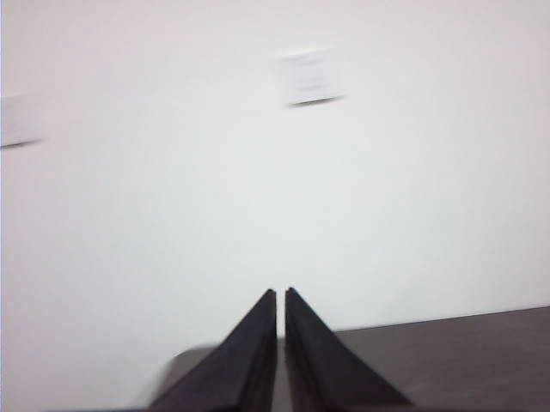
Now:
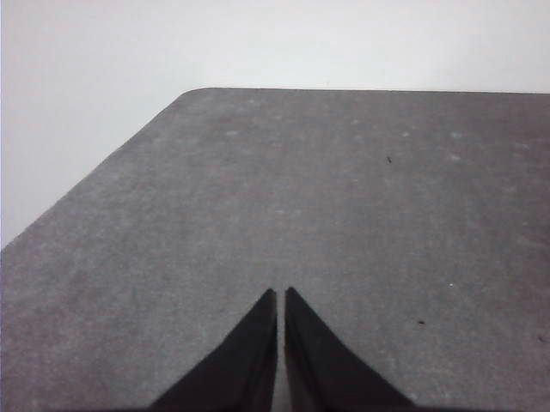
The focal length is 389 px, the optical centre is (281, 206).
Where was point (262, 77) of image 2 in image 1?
hidden
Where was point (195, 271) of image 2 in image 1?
out of view
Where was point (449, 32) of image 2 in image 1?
[380, 282]
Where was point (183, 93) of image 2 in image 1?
[165, 364]
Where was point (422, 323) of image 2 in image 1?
out of view
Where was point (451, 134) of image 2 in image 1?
[405, 387]
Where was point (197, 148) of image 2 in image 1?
out of view
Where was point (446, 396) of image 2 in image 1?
out of view
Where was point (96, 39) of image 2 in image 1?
[85, 330]
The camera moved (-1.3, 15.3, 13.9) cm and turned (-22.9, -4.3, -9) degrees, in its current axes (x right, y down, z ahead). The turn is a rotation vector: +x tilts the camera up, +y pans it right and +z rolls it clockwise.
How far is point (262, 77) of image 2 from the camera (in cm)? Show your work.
Match in image 1: hidden, so can't triangulate
Depth by eye ≈ 69.3 cm
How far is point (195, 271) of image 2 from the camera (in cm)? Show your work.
Match in image 1: out of view, so can't triangulate
Depth by eye ≈ 30.6 cm
